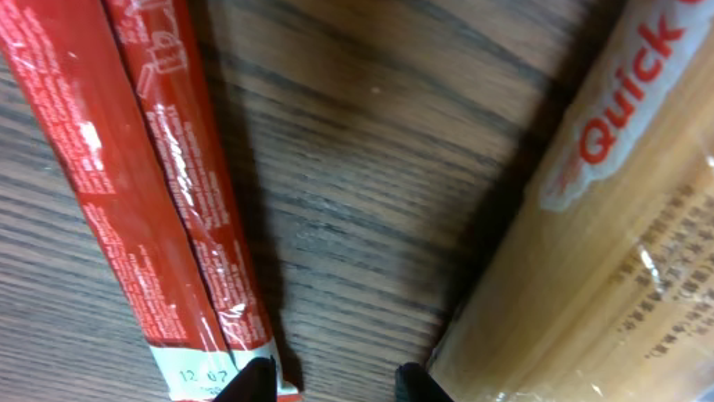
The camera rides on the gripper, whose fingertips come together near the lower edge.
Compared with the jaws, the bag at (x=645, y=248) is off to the right.
